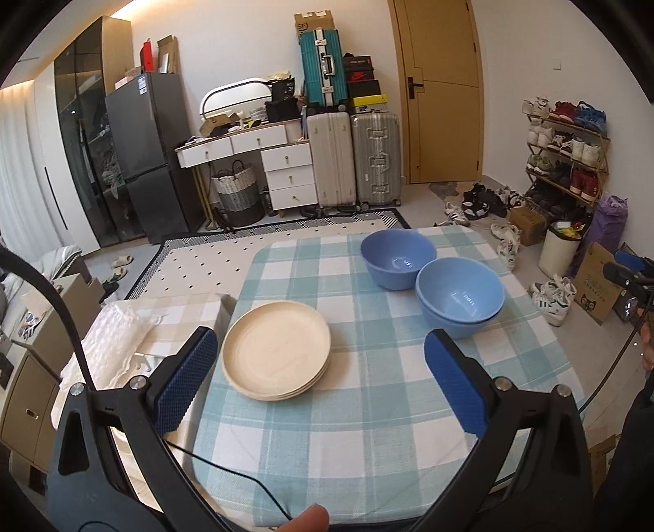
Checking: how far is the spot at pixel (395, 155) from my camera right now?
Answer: Roughly 2.05 meters.
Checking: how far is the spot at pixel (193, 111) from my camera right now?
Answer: Roughly 2.12 meters.
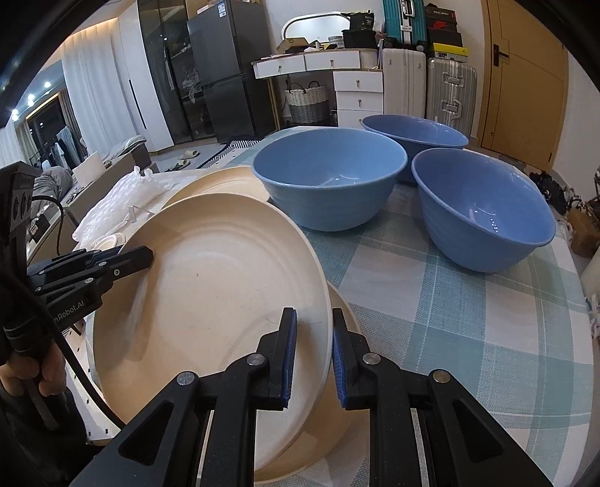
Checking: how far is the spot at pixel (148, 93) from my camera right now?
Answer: Roughly 1.85 meters.
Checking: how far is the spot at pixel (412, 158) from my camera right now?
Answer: Roughly 0.27 meters.
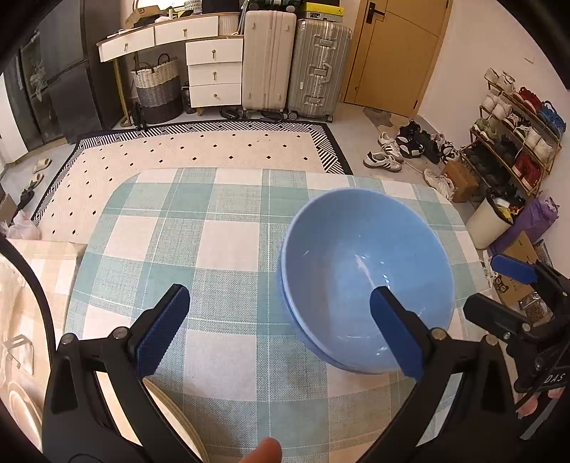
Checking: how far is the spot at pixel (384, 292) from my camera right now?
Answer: Roughly 0.10 meters.
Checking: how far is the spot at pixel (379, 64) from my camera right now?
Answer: Roughly 1.76 meters.
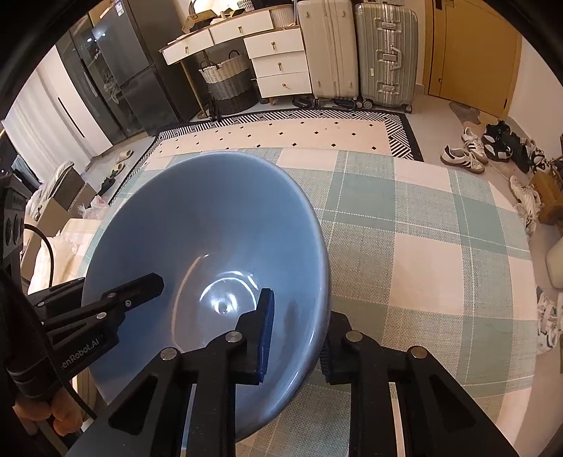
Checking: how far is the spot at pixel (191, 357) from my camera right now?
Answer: Roughly 0.07 meters.
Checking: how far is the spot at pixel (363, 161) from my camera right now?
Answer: Roughly 0.27 meters.
